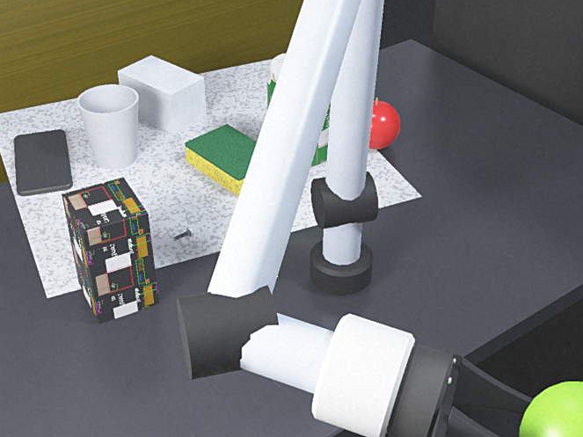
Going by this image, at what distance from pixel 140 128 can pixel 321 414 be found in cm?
79.5

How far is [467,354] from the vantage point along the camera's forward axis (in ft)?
2.948

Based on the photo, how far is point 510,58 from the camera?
4.627 ft

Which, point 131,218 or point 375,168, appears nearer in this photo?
point 131,218

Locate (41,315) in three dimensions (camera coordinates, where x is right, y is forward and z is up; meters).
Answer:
(-0.270, 0.942, -0.105)

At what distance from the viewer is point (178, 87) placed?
1216 mm

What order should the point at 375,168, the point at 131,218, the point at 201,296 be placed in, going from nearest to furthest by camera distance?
the point at 201,296
the point at 131,218
the point at 375,168

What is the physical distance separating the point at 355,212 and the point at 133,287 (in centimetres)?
24.9

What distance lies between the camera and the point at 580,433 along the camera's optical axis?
49.4cm

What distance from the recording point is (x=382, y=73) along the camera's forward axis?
54.76 inches

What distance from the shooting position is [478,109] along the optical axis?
1299 mm

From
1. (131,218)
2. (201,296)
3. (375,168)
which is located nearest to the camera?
(201,296)

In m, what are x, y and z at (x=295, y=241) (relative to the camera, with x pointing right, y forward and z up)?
(0.005, 1.045, -0.027)

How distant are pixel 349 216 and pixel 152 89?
0.442 meters

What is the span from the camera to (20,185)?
1.125 meters

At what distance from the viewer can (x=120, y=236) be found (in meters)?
0.880

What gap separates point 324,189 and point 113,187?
0.222 metres

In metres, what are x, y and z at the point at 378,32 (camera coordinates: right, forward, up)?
(0.078, 0.782, 0.167)

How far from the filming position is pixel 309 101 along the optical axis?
2.005ft

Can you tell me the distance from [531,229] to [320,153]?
0.951ft

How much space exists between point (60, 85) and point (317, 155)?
0.535 m

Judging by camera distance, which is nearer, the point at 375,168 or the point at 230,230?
the point at 230,230

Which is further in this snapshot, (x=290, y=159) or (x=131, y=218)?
(x=131, y=218)
